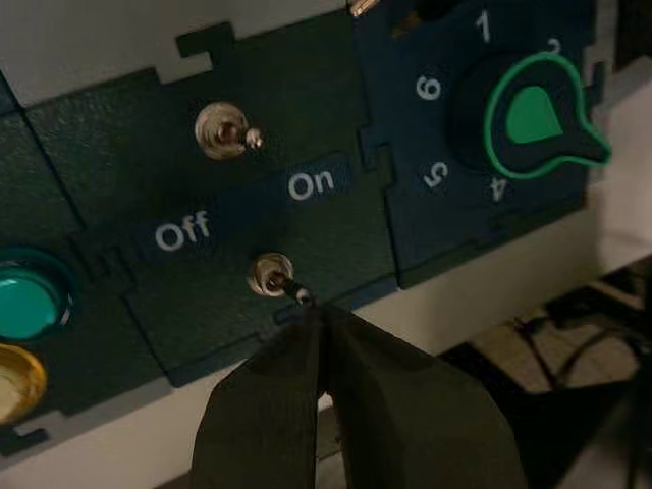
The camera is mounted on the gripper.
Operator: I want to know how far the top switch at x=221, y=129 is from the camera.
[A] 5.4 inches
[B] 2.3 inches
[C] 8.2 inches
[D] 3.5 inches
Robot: A
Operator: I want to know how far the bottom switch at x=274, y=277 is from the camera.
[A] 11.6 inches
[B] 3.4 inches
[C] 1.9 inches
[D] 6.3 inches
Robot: D
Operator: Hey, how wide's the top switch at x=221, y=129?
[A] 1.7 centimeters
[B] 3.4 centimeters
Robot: A
